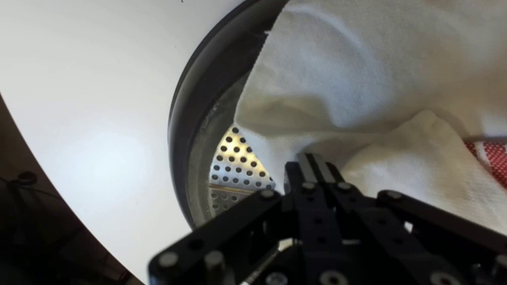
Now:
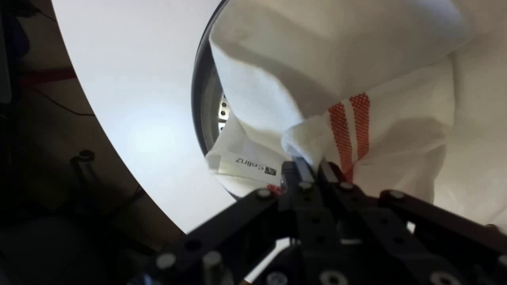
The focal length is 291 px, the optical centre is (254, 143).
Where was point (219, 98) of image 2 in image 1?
[210, 162]
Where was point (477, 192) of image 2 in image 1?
hidden
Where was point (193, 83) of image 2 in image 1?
[173, 138]
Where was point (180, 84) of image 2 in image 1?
[152, 130]
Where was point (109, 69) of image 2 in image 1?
[58, 111]
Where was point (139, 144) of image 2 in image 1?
[99, 198]
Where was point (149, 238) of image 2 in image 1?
[105, 265]
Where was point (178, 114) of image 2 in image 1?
[149, 164]
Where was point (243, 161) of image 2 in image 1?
hidden
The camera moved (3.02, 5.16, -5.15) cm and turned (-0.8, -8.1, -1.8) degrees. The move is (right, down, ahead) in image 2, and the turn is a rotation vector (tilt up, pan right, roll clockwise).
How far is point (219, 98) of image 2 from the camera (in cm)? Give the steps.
Match in image 1: (210, 162)
Lens distortion: small
Without the rotation = (210, 162) rotated by (0.8, 8.1, 1.8) degrees = (251, 157)
Disparity in y = 157 - 98 = 59 px
Pixels from centre = 157 - 143 = 14 px
Depth = (focal length * move down - pixels from centre * move ahead) / disparity = (291 * 5.16 - 14 * (-5.15)) / 59 = (1501.56 - (-72.1)) / 59 = 1573.66 / 59 = 26.7 cm
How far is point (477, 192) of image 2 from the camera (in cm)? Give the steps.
Match in image 1: hidden, so can't triangulate
Estimated depth: about 29.5 cm
